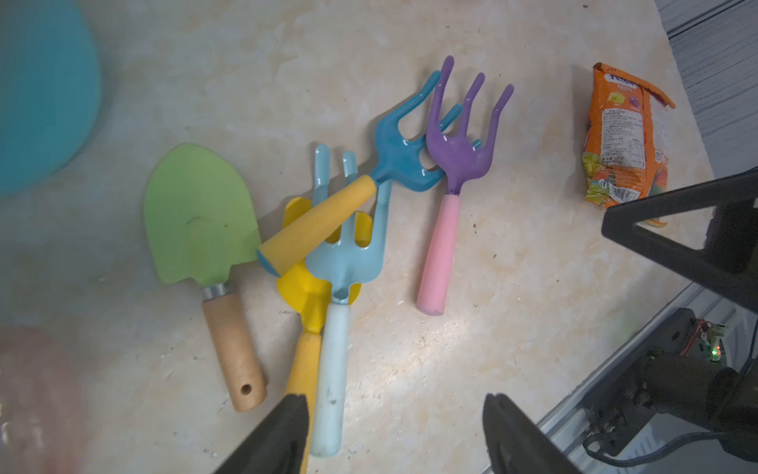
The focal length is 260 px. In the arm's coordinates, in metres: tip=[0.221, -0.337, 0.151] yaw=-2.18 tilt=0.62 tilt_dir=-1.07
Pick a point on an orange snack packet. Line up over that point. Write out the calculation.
Orange snack packet: at (625, 158)
Going straight down, the gripper lands at: (344, 332)
Offset right in the image ≈ 0.299 m
Offset up in the image ≈ 0.154 m
Image right, in the arm's axes = (cos(yaw), sin(yaw)) = (cos(-2.18), sin(-2.18)) = (-0.572, -0.820)
Image up, in the arm's axes = (-sin(yaw), cos(yaw)) = (0.820, -0.572)
Move = offset right × image right + offset up × image up = 0.299 × (-0.572, -0.820) + 0.154 × (0.820, -0.572) = (-0.045, -0.333) m
Target = tip + move = (0.221, -0.337) + (-0.045, -0.333) = (0.176, -0.670) m
Length of the move = √((-0.045)² + (-0.333)²) = 0.336 m
Lined up before moving (within 0.02 m)? 0.336 ≥ 0.02, so no
